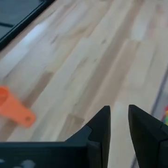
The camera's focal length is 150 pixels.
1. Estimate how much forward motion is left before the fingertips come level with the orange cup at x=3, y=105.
18.8 centimetres
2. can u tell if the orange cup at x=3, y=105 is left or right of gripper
Left
